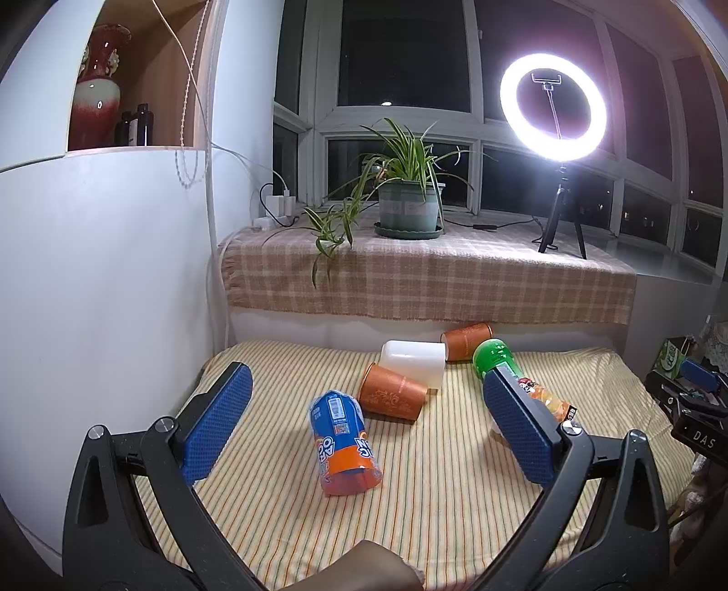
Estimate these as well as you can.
**Question:** At what distance from the camera does the point at x=466, y=303 appear? Use a full sentence.
**Answer:** Relative to the camera, the point at x=466, y=303 sits at a depth of 48.5cm.

**Question:** Is the point at x=544, y=188 out past 260cm from the camera?
**Answer:** no

**Question:** Compute the norm of the vector from the point at x=408, y=129 to the point at x=374, y=345. Use a full sentence.
**Answer:** The straight-line distance between the point at x=408, y=129 and the point at x=374, y=345 is 91.1cm.

